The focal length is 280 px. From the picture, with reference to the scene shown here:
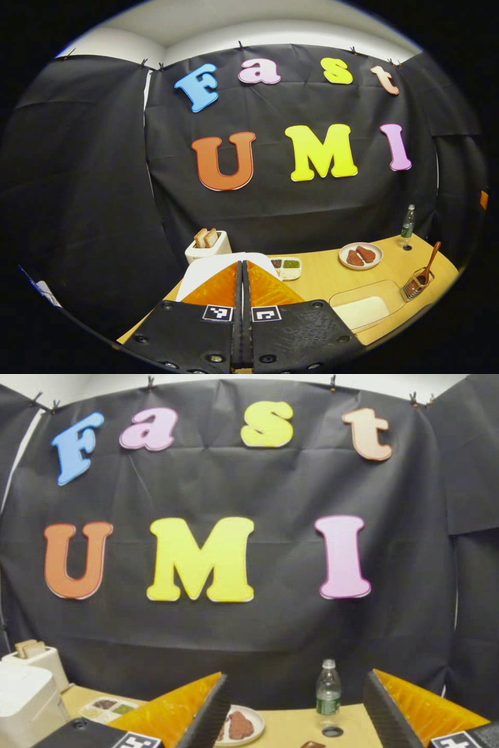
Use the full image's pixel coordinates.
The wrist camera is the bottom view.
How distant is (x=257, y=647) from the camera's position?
0.82 m

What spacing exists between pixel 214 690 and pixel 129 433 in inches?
43.09

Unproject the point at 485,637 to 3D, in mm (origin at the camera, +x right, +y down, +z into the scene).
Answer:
(742, 281, 596)

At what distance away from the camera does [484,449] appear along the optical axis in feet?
1.90

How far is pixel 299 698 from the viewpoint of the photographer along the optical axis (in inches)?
31.95

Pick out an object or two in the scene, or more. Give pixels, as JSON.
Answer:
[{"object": "closed rice cooker", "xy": [11, 705]}]

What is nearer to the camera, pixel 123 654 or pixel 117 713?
pixel 117 713

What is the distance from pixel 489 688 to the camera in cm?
51.5

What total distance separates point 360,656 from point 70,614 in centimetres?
103.9

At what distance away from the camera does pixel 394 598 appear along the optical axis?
0.83 meters

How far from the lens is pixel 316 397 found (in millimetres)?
918

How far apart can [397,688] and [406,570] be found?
33.91 inches

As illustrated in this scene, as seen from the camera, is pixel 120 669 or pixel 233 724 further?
pixel 120 669

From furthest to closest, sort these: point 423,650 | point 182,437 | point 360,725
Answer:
1. point 182,437
2. point 423,650
3. point 360,725

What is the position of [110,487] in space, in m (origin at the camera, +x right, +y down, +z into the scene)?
(-0.521, -0.302, 0.872)

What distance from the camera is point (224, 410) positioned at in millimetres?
903

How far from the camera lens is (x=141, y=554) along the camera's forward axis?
0.87 meters

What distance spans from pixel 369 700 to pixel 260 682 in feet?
2.58
